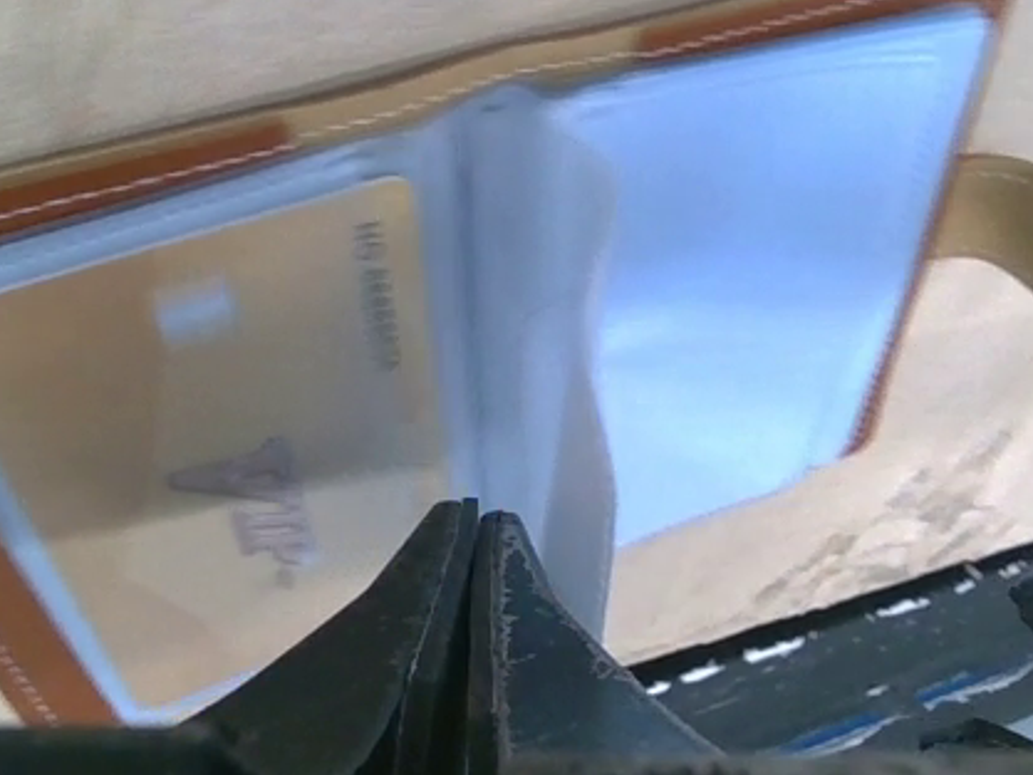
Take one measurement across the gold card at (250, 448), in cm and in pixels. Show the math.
Real size ≈ 5.5 cm
Edge pixels: (28, 516), (436, 393)
Size in the image = √((436 - 28)² + (516 - 393)²) = 426 px
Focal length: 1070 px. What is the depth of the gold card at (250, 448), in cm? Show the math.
Distance = focal length × real size / size in the image = 1070 × 5.5 / 426 = 13.8 cm
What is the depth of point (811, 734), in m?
0.319
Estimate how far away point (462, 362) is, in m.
0.153
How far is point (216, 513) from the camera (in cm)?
14.9
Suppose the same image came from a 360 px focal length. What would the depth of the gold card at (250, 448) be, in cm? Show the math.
Distance = focal length × real size / size in the image = 360 × 5.5 / 426 = 4.6 cm
